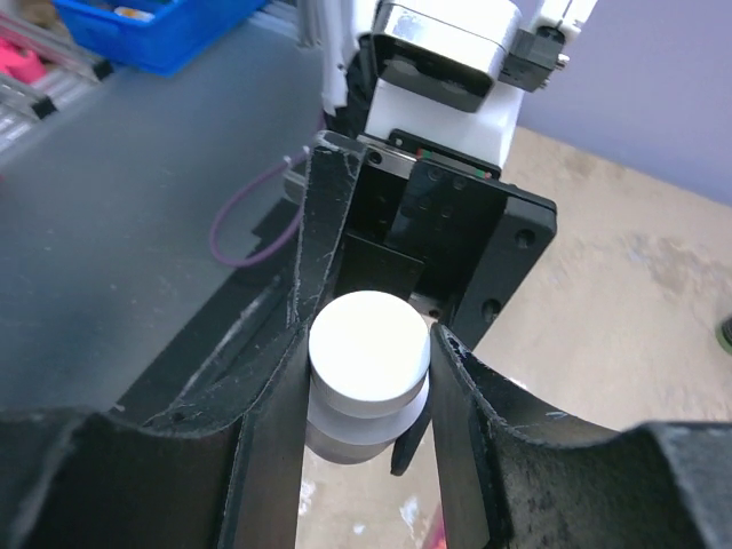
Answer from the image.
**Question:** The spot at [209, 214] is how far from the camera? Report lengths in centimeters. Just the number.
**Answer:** 55.7

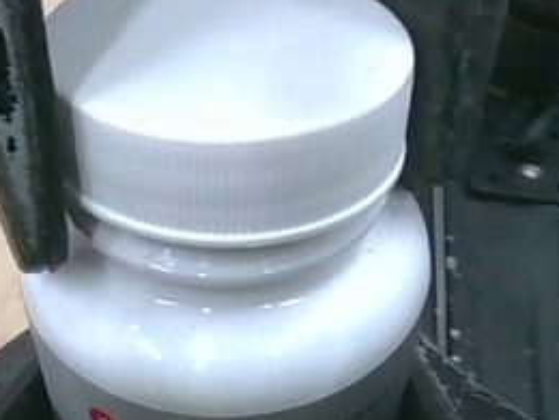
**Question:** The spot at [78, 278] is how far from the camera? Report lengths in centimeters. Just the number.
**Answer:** 8.9

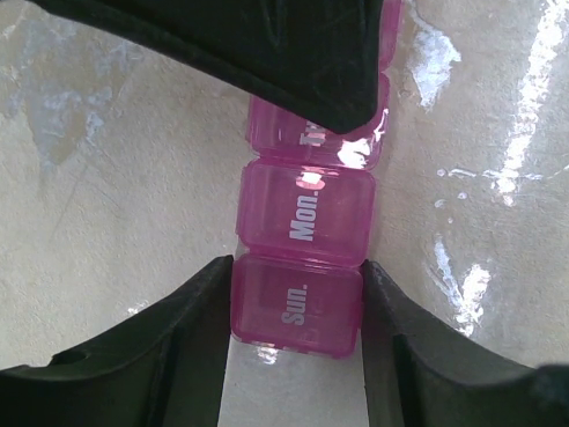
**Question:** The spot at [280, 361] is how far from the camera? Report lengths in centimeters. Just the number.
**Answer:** 16.2

